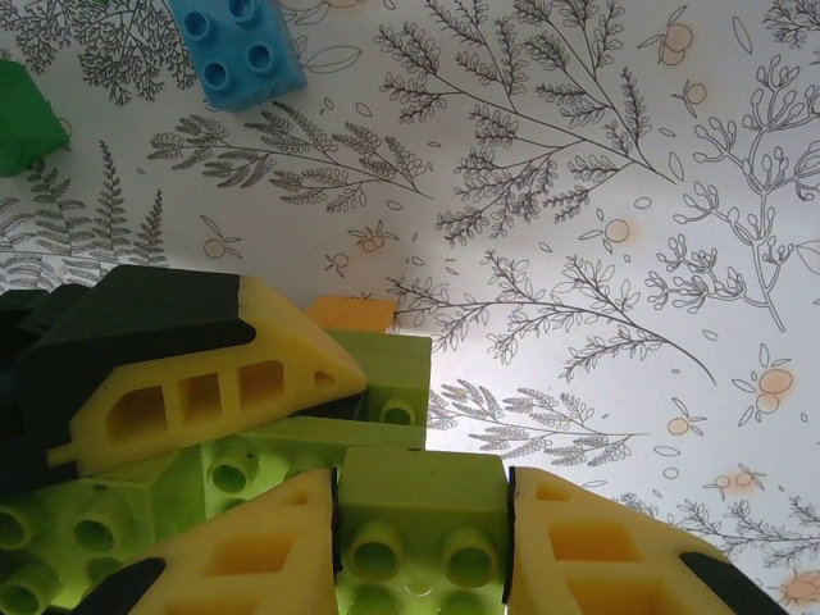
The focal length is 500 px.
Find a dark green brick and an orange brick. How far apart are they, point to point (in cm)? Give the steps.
Dark green brick: at (26, 122), depth ≈ 17.6 cm
Orange brick: at (352, 311), depth ≈ 18.9 cm
Gap across the image ≈ 13.3 cm
Depth gap = 18.9 - 17.6 = 1.3 cm
Straight-line distance = √(gap across the image² + depth gap²) = √(13.3² + 1.3²) = 13.4 cm
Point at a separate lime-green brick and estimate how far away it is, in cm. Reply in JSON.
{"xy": [422, 501], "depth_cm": 8.5}
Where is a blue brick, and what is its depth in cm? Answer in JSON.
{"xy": [237, 44], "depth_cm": 16.4}
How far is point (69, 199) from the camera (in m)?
0.20
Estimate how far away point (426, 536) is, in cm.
8.4
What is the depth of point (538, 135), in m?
0.19
